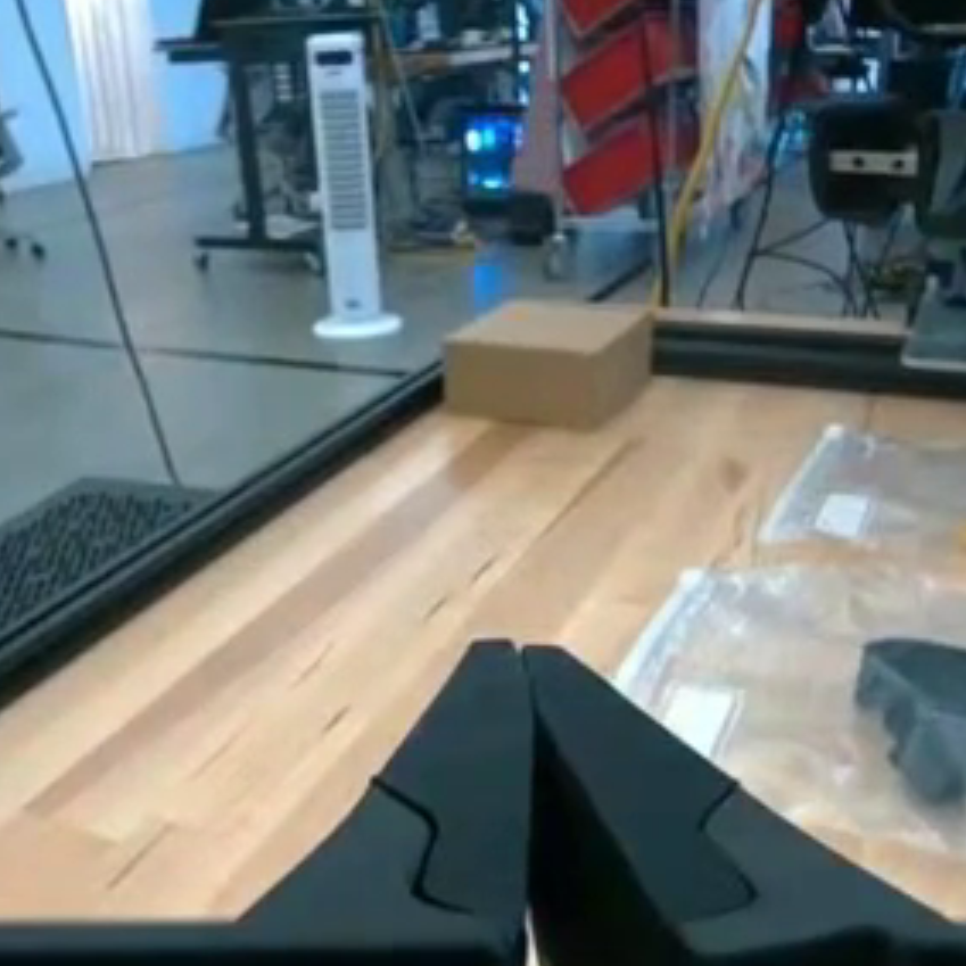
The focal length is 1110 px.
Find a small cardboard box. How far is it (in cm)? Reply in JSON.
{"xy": [544, 363], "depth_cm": 68.2}
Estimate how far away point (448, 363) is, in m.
0.716
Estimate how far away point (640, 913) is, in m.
0.066
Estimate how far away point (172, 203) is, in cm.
519.2
